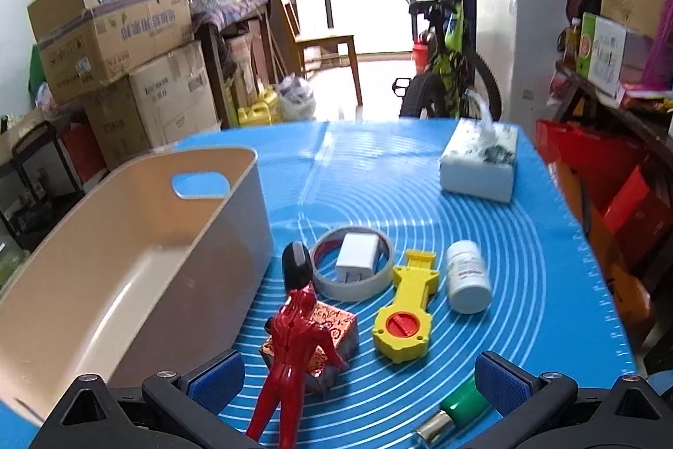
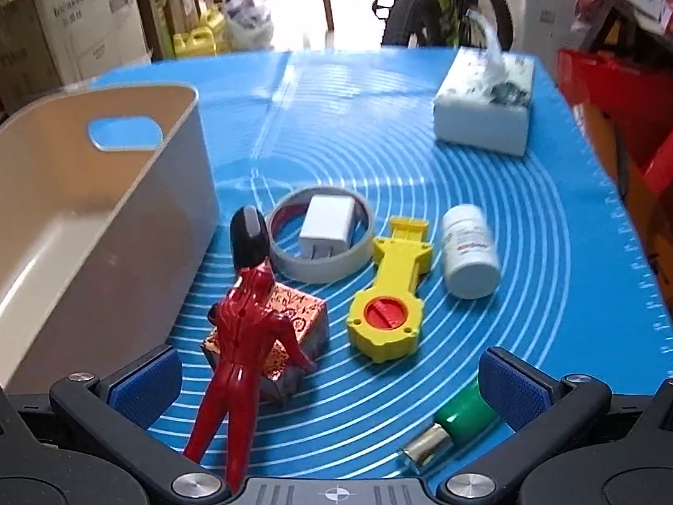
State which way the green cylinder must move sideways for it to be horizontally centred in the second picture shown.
left

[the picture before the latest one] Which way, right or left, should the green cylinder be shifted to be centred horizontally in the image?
left

